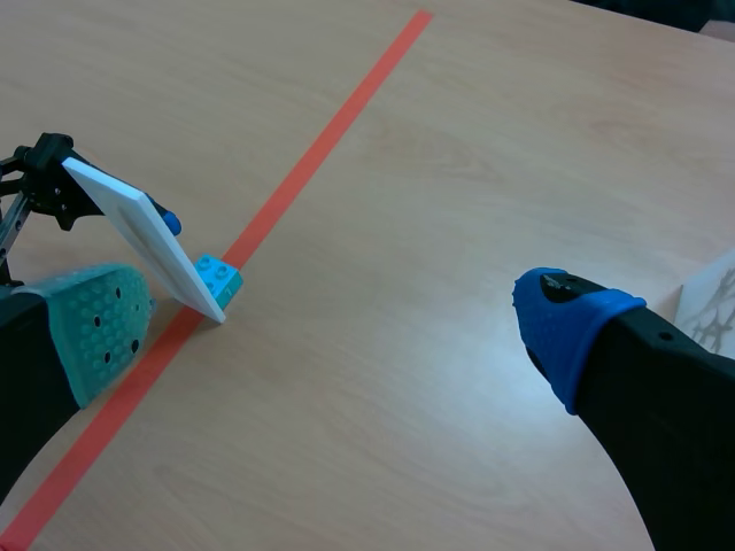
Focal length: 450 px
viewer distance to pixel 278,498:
28.6 centimeters
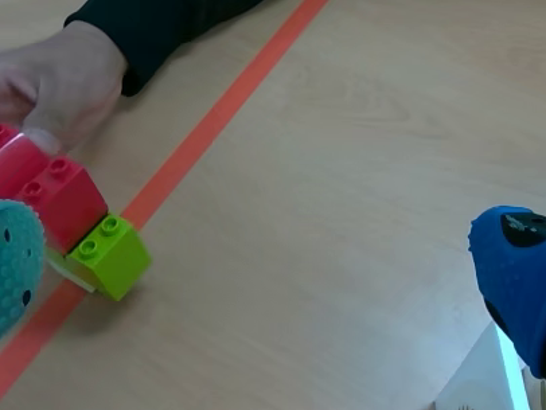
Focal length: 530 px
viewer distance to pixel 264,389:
29.8 centimeters
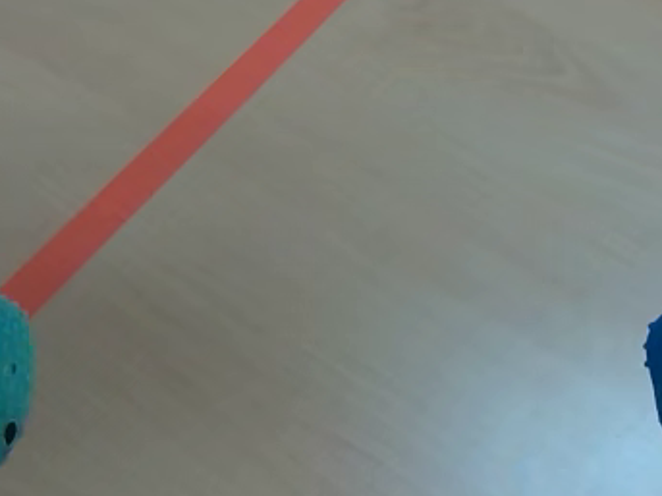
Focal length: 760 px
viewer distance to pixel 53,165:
36.2 centimeters
